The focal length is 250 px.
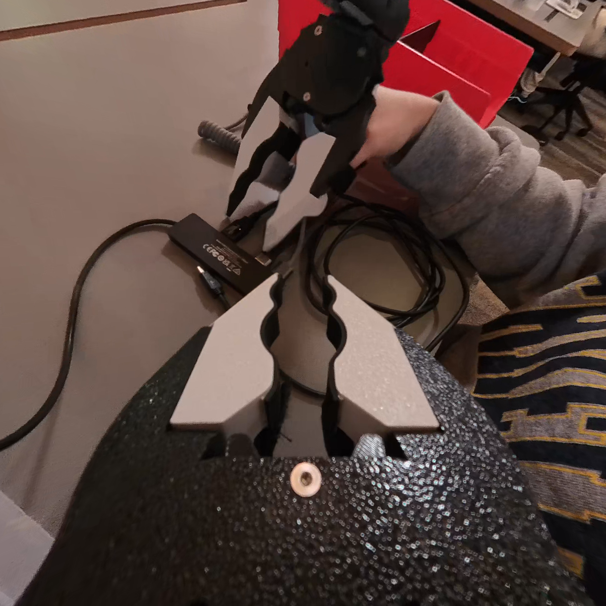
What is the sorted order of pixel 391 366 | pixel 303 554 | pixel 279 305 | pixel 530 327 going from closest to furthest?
pixel 303 554
pixel 391 366
pixel 279 305
pixel 530 327

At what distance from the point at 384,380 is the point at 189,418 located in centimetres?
5.4

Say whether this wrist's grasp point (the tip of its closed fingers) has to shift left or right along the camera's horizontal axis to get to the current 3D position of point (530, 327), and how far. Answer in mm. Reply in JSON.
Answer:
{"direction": "right", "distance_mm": 217}

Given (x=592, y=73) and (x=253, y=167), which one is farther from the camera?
(x=592, y=73)

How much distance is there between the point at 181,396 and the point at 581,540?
21.4 centimetres

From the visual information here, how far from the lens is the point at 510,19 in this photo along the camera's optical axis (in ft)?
3.481

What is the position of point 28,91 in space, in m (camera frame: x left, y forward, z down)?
(0.288, 0.266, -0.222)

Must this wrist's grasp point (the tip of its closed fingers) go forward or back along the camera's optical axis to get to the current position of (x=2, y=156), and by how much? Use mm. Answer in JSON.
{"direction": "forward", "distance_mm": 75}

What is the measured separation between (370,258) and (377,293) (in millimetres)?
41

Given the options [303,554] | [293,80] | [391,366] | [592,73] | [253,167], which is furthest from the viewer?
[592,73]

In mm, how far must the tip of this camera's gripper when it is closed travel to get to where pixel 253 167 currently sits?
131

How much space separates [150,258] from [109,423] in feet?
0.413

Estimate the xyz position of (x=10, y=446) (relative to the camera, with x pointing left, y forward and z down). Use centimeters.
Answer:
(16.9, 14.7, 8.3)

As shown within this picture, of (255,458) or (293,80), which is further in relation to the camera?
(293,80)

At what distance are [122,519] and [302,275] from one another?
207 millimetres

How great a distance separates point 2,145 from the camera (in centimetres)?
23.2

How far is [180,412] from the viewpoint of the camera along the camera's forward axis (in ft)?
0.214

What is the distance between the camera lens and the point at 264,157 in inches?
8.78

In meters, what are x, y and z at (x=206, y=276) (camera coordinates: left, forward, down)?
(0.079, 0.210, -0.022)

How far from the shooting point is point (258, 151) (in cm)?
21.4

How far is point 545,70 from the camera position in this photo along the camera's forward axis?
120.3 cm

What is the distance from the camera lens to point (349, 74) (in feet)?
0.558

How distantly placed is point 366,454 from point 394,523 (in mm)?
13

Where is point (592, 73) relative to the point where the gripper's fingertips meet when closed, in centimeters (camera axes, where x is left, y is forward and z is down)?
(-220.8, 178.9, -173.5)

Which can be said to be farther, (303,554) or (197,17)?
(197,17)

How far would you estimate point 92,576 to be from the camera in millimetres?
39

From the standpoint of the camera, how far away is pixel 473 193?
9.60 inches
